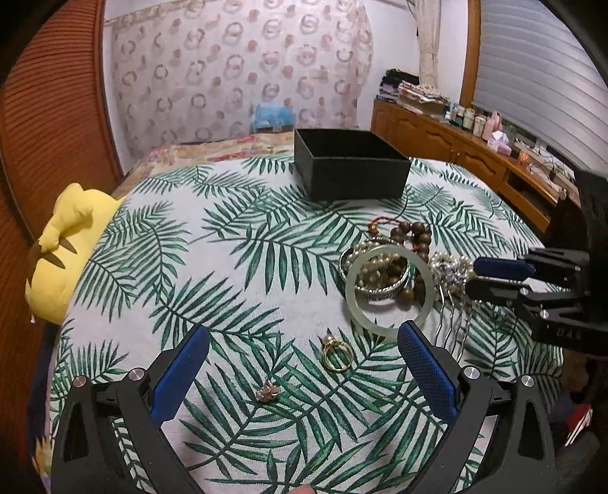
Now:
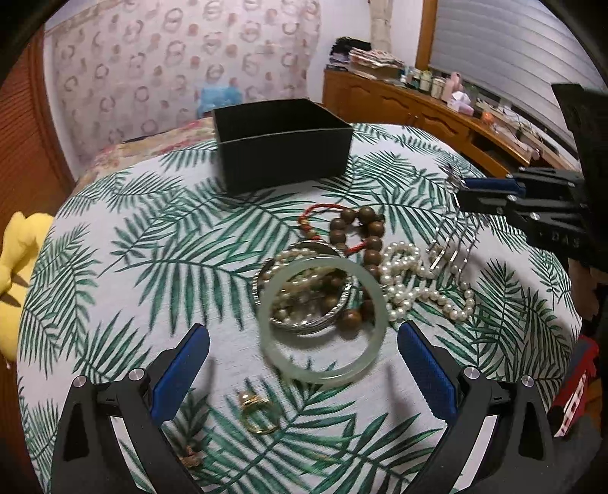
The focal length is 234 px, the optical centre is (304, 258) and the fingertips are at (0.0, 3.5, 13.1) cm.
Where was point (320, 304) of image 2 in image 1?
[386, 281]
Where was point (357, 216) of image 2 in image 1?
[411, 229]
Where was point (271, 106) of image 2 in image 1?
[347, 134]
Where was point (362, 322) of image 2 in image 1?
[413, 300]
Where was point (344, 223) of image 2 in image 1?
[402, 232]
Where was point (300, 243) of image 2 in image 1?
[373, 238]
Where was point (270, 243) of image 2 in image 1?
[347, 239]
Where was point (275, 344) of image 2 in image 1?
[355, 303]
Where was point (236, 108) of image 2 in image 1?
[315, 130]
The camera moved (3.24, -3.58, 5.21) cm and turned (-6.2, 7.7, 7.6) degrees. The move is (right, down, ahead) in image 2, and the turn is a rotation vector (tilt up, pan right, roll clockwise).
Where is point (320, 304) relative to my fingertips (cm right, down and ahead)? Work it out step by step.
In image 1: (386, 281)
Lens distortion: small
Without the rotation = (386, 281) rotated by (6.2, -7.7, -7.6) degrees = (353, 247)
Shift in y = 247 - 304 = -57 px
Pixels from centre = 247 - 258 = -11 px
Depth = (focal length * move down - pixels from centre * move ahead) / shift = (234 * (-3.58) - (-11) * 5.21) / (-57) = (-837.72 - (-57.31)) / (-57) = -780.41 / (-57) = 13.7 cm
Right of the camera = (x - centre x) * depth / focal length = (320 - 304) * 13.7 / 234 = 0.9 cm
Down from the camera = (y - centre y) * depth / focal length = (304 - 258) * 13.7 / 234 = 2.7 cm
From the fingertips = (right, down, depth) - fingertips = (0.9, 2.7, 13.7) - (0.0, 3.5, 13.1) = (0.9, -0.8, 0.6) cm
Would closing now pinch that exact spot? maybe
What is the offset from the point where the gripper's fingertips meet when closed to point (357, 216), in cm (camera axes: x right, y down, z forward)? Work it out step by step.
In image 1: (411, 229)
Lens distortion: too large to triangulate
Depth by eye ~ 18.1 cm
Right of the camera ~ 4.3 cm
Down from the camera ~ -3.3 cm
From the fingertips = (right, down, depth) - fingertips = (4.3, -3.3, 18.1) - (0.0, 3.5, 13.1) = (4.3, -6.8, 5.0) cm
Would closing now pinch that exact spot? no
